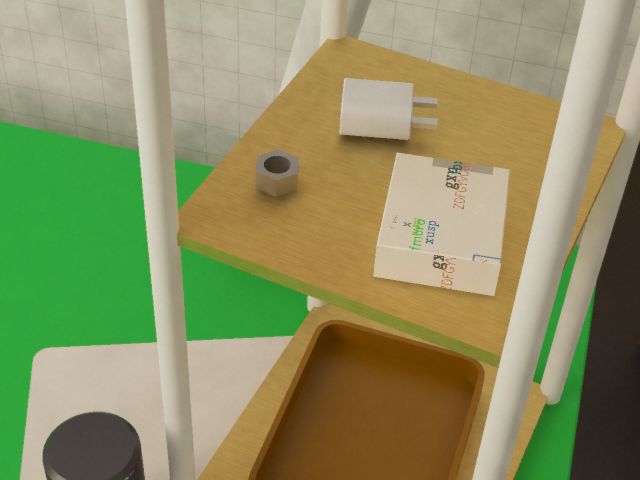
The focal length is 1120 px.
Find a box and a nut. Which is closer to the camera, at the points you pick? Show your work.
Box: pixel (443, 224), depth: about 63.3 cm
Nut: pixel (277, 172), depth: about 70.0 cm
Compare the depths: 63.3 < 70.0
Closer: box
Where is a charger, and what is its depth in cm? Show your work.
Position in the image: (382, 109)
Edge pixels: (387, 137), (392, 82)
Size in the image = sqrt((392 - 387)^2 + (137 - 82)^2) = 55 px
Physical size: about 3.7 cm
Depth = focal length * physical size / size in the image = 1120 * 3.7 / 55 = 75.3 cm
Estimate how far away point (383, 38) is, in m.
1.183
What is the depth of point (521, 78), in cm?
117.0
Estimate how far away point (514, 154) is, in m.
0.723
